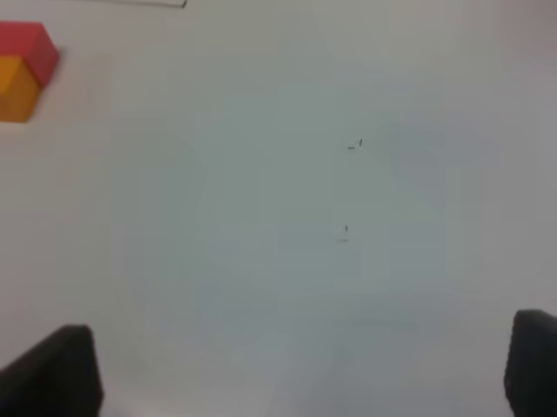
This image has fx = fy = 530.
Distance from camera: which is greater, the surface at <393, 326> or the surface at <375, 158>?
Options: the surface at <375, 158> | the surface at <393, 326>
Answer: the surface at <375, 158>
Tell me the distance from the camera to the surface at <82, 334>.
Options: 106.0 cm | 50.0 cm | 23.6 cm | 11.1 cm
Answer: 11.1 cm
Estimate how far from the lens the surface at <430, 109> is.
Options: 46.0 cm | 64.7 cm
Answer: 46.0 cm
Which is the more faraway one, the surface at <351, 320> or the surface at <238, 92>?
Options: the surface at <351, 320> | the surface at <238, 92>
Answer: the surface at <238, 92>
